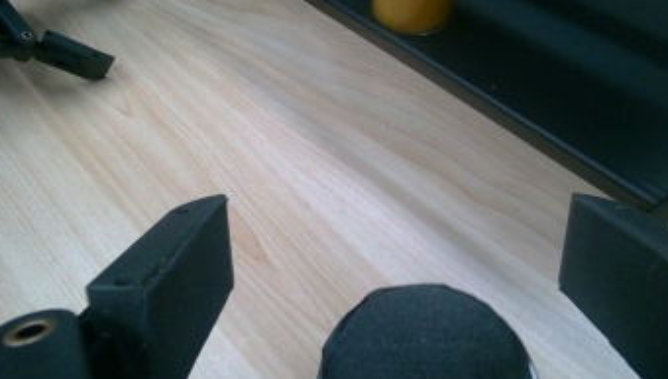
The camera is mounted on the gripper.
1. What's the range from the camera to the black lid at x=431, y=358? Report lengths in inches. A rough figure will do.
4 inches
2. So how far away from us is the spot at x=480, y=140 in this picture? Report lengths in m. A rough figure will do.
0.25 metres
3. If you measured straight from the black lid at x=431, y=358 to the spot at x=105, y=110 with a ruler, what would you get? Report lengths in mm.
270 millimetres
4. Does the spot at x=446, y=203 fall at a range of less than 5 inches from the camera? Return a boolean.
False
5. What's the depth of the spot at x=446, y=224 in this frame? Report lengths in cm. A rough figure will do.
23 centimetres
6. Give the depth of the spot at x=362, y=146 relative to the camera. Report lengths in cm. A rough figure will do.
26 centimetres
